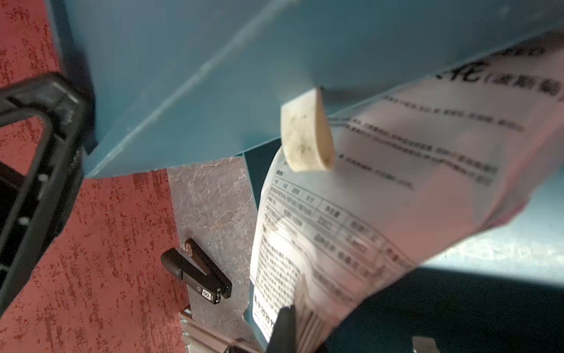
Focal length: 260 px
Q: Which is farther out, the spot at 90,323 or the spot at 270,216?
A: the spot at 270,216 B: the spot at 90,323
A: B: the spot at 90,323
Q: What's the camera's distance to the spot at 229,303?
A: 15.3 centimetres B: 8.6 centimetres C: 48.3 centimetres D: 27.2 centimetres
A: C: 48.3 centimetres
Q: What's the distance from my viewpoint to the spot at 154,127?
A: 14.6 centimetres B: 6.8 centimetres
A: B: 6.8 centimetres
Q: Find the depth of the spot at 228,149.
A: 6.2 centimetres B: 48.3 centimetres C: 24.4 centimetres D: 12.3 centimetres
A: D: 12.3 centimetres
Q: Compute the depth of the spot at 554,275 in camera coordinates.
A: 7.2 centimetres B: 12.5 centimetres
A: B: 12.5 centimetres
Q: What is the distance between the camera and the spot at 115,342?
A: 55.7 centimetres B: 105.4 centimetres
A: A: 55.7 centimetres
